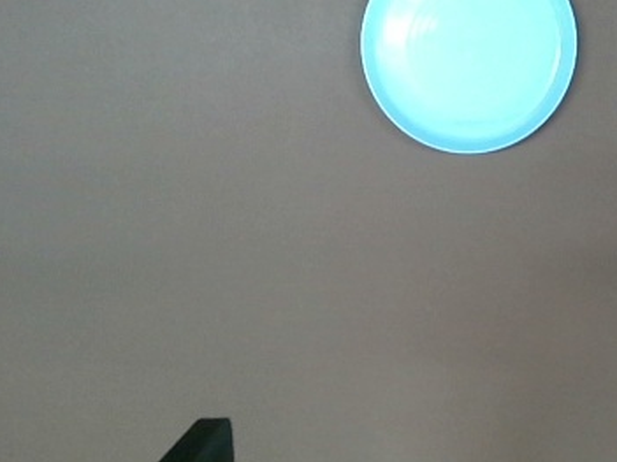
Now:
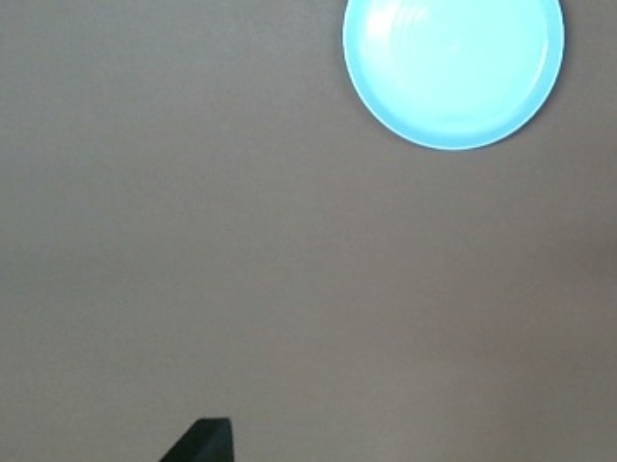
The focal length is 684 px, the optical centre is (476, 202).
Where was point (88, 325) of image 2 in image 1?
[101, 321]
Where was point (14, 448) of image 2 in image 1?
[23, 442]
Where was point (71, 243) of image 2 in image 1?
[86, 239]
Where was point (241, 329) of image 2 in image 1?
[252, 327]
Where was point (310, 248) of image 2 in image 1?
[322, 248]
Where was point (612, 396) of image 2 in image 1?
out of view
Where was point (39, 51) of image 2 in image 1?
[62, 50]
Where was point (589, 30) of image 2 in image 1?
[601, 39]
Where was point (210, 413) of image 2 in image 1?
on the gripper
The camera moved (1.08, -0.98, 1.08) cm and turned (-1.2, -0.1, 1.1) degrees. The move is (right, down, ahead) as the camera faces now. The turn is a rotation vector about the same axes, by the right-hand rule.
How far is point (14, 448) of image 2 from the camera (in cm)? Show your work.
In image 1: (23, 442)
Lens distortion: too large to triangulate
Depth ≈ 69.3 cm
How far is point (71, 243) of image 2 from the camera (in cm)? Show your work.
In image 1: (86, 239)
Lens distortion: small
Corrected for the turn = (86, 239) rotated by (1.2, 0.1, -1.1) degrees = (89, 232)
Shift in x = 89 − 71 = 18 px
Pixels from centre = 89 − 476 = -387 px
Depth = (focal length × move right − pixels from centre × move ahead) ÷ shift = (684 × 1.08 − (-387) × 1.08) ÷ 18 = (738.72 − (-417.96)) ÷ 18 = 1156.68 ÷ 18 = 64.3 cm
